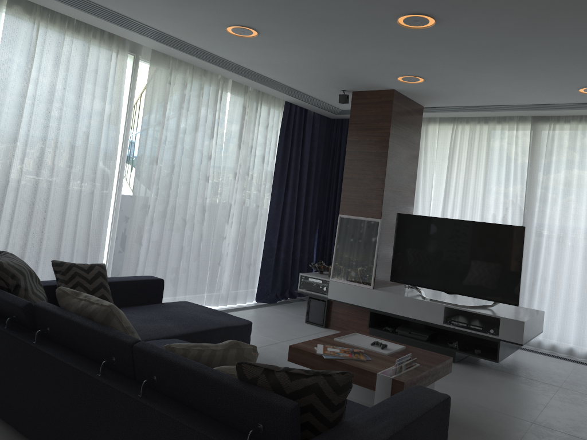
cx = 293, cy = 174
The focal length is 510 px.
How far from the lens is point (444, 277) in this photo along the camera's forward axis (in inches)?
191

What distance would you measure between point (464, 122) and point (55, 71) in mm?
4597

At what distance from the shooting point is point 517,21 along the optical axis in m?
3.19

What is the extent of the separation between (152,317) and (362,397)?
1553mm

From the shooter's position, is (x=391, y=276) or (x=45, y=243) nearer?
(x=45, y=243)

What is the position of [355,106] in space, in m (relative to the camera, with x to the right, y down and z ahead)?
(0.67, -0.73, 5.47)

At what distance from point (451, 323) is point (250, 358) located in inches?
117

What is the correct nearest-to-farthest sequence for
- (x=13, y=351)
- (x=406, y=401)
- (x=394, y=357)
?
(x=406, y=401) → (x=13, y=351) → (x=394, y=357)

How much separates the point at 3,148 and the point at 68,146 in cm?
50

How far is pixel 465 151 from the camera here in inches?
247

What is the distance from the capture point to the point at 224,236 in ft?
18.6

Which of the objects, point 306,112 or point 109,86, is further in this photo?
point 306,112

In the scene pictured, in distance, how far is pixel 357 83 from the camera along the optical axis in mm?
5149

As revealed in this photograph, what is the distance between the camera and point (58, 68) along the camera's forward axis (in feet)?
13.5

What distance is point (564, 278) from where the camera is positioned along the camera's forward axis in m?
5.43

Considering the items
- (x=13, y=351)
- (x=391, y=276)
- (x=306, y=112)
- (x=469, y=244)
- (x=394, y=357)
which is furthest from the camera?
(x=306, y=112)

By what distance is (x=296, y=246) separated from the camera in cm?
680

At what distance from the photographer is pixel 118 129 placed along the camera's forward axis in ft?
15.2

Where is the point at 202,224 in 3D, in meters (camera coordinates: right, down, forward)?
(-0.97, 0.53, 5.40)

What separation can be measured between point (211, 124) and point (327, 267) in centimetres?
207

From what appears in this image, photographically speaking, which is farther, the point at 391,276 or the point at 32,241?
the point at 391,276

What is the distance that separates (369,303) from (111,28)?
137 inches

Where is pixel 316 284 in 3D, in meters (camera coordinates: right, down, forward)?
(0.25, 1.19, 5.50)
